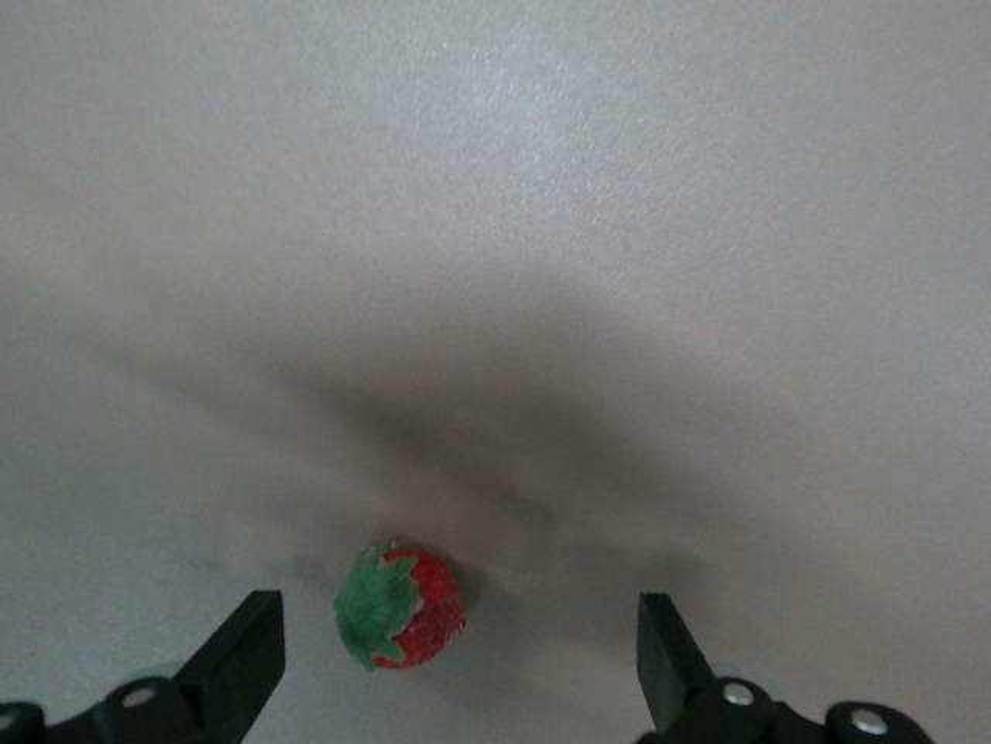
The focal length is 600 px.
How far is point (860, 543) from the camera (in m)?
0.170
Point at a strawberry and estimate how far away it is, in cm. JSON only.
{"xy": [397, 605], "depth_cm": 15.3}
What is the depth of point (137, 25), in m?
0.140
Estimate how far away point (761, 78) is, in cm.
14.3
